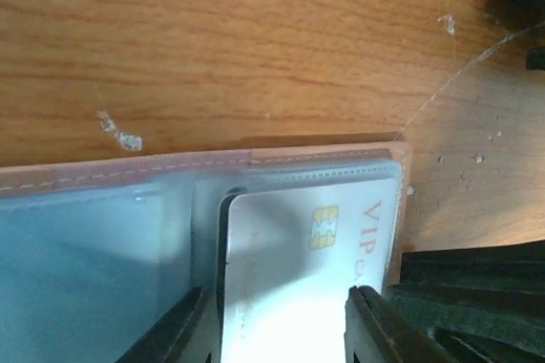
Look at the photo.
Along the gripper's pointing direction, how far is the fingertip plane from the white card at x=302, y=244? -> 0.013 meters
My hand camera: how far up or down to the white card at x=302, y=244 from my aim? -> up by 0.010 meters
